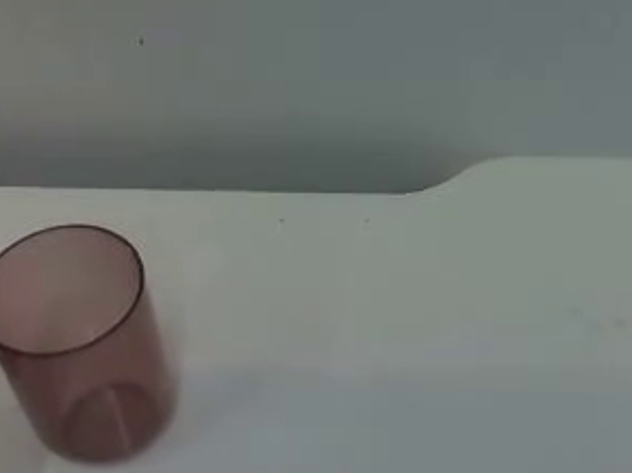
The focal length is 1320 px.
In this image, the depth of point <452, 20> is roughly 0.65 m.
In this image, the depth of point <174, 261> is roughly 0.68 m.
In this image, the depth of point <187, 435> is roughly 0.60 m.
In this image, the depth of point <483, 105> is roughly 0.70 m.
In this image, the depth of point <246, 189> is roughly 0.77 m.
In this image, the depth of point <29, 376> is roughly 0.54 m.
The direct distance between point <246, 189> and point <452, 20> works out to 0.18 m.
